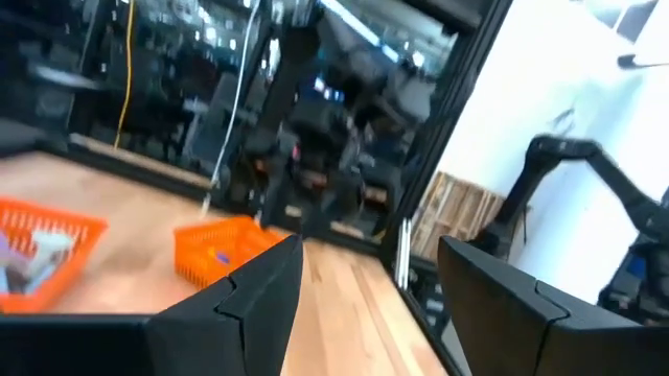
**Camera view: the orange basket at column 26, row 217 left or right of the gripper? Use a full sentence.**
Aligning the TCP with the orange basket at column 26, row 217 requires a shift to the left.

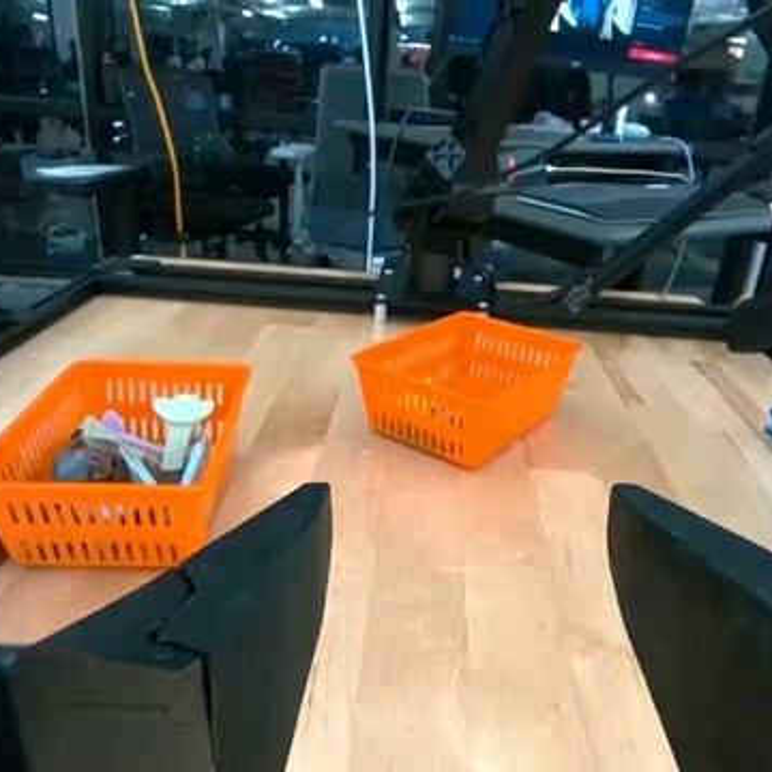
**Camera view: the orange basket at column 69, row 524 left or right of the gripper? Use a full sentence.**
Aligning the TCP with the orange basket at column 69, row 524 requires a shift to the left.

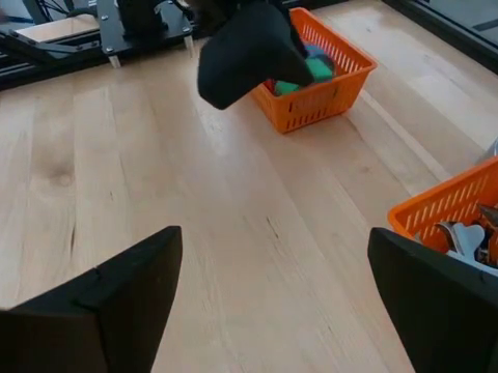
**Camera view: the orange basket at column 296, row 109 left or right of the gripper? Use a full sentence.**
Aligning the TCP with the orange basket at column 296, row 109 requires a shift to the right.

